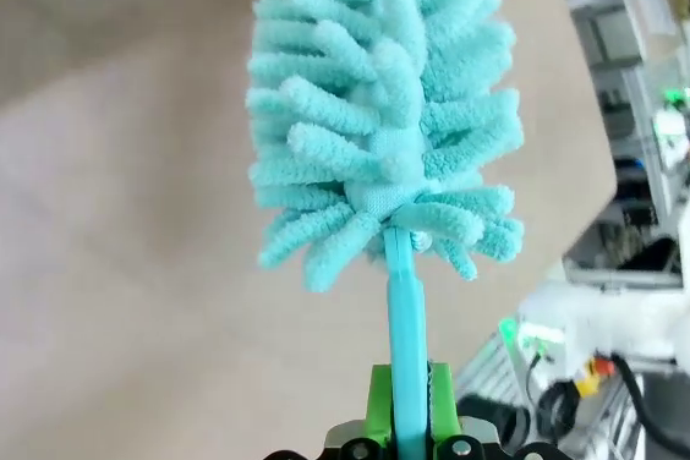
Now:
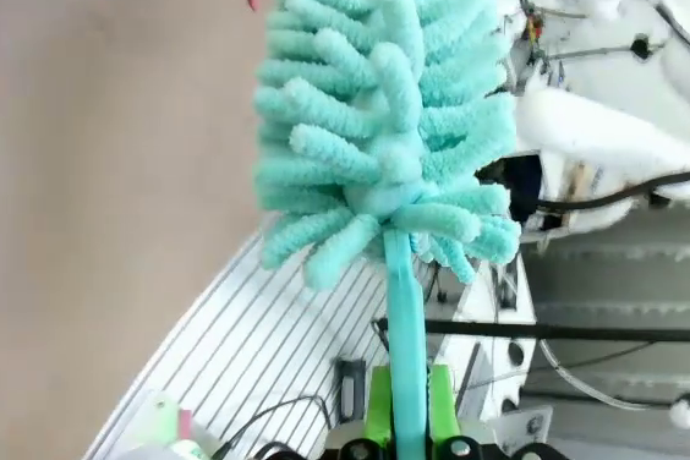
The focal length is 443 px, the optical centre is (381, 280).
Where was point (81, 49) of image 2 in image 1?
[85, 305]
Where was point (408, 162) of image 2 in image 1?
moved
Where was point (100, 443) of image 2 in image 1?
out of view
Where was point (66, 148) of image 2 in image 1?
[76, 438]
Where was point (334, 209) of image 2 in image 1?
moved
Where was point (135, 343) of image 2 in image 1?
out of view
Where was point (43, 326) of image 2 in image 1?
out of view
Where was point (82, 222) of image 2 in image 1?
out of view
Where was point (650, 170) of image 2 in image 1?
out of view
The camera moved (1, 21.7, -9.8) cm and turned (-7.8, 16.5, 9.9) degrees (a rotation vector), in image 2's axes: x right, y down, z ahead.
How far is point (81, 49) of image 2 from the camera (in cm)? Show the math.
In image 1: (85, 305)
Lens distortion: too large to triangulate
Depth by eye: about 27.2 cm
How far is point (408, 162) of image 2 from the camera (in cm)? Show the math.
In image 1: it moved, so can't triangulate
Depth by eye: about 11.6 cm
